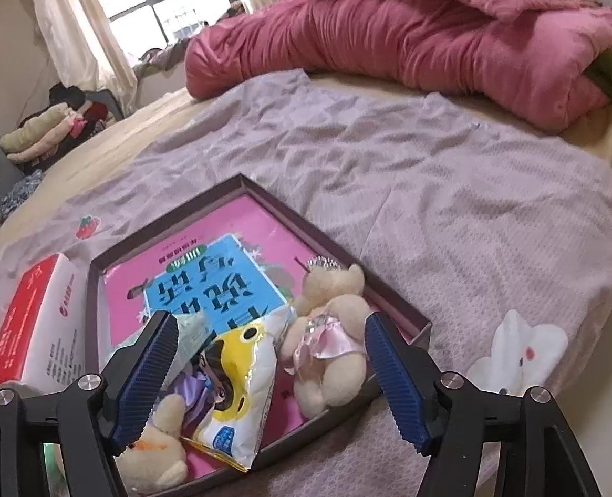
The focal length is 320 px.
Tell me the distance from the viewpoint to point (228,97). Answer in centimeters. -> That's 67.2 cm.
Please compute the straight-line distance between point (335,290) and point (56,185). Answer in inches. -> They're about 47.2 in apart.
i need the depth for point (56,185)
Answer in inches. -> It's 36.2 in away.
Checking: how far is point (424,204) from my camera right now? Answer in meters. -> Close to 0.281 m.
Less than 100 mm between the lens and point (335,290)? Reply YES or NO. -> NO
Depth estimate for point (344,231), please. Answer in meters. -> Around 0.289 m.
